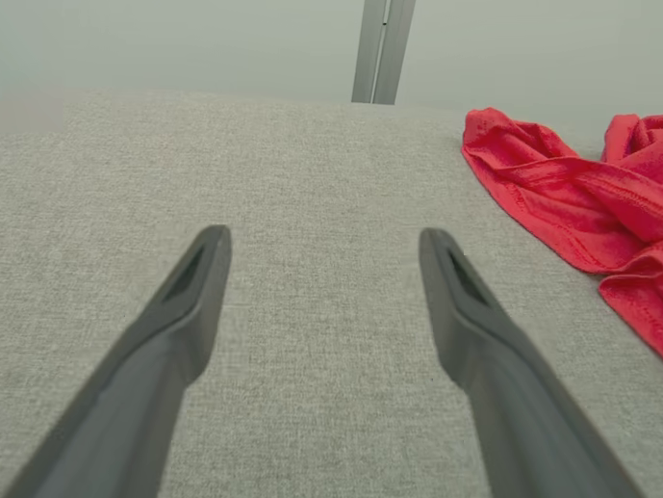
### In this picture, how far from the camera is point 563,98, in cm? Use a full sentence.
In this image, the depth of point 563,98 is roughly 77.7 centimetres.

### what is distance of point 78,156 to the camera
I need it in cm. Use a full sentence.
Measured from the camera, point 78,156 is 31.9 centimetres away.

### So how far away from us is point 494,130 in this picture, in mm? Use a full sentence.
The camera sees point 494,130 at a depth of 356 millimetres.

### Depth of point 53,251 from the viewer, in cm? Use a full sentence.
In camera coordinates, point 53,251 has a depth of 24.4 centimetres.

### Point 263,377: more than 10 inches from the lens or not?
Nope

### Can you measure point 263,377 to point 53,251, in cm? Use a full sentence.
The Euclidean distance from point 263,377 to point 53,251 measures 13.7 centimetres.

